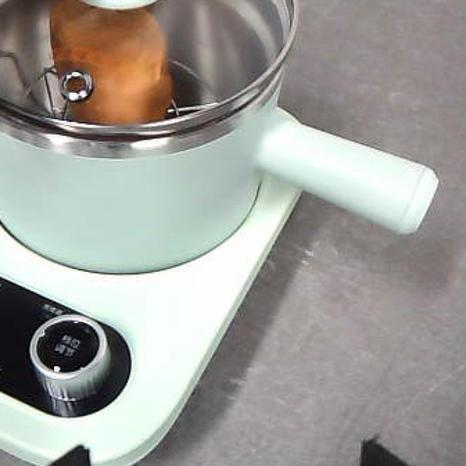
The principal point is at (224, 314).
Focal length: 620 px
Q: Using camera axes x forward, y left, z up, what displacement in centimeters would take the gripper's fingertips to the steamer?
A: [13.7, 3.9, 8.6]
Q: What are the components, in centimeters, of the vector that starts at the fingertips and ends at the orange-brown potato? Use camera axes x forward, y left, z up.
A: [15.0, 5.1, 14.2]
